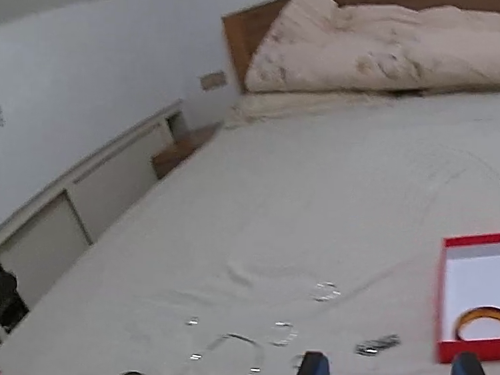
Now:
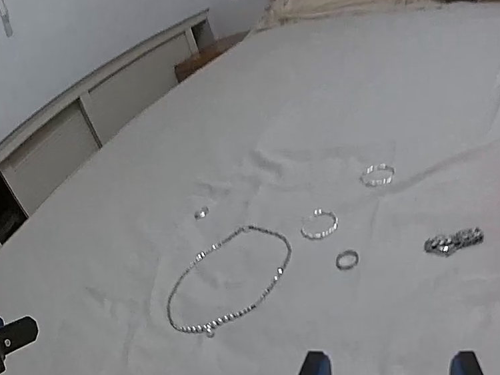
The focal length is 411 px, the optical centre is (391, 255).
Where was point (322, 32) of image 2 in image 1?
[284, 136]
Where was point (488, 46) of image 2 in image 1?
[425, 152]
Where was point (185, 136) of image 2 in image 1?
[169, 245]
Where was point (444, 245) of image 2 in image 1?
[370, 348]
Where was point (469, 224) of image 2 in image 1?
[389, 331]
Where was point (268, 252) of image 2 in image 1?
[245, 355]
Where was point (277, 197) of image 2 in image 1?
[249, 309]
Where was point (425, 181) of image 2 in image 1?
[359, 296]
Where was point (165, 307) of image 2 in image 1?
out of view
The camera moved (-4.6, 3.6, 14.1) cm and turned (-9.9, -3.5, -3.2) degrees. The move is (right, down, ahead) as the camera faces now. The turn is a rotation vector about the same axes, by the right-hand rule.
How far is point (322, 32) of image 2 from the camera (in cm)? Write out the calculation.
Same point in image 1: (284, 136)
Lens distortion: too large to triangulate
Estimated depth ≈ 111.7 cm
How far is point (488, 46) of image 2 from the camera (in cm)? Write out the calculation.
Same point in image 1: (425, 152)
Lens distortion: too large to triangulate
Estimated depth ≈ 77.7 cm
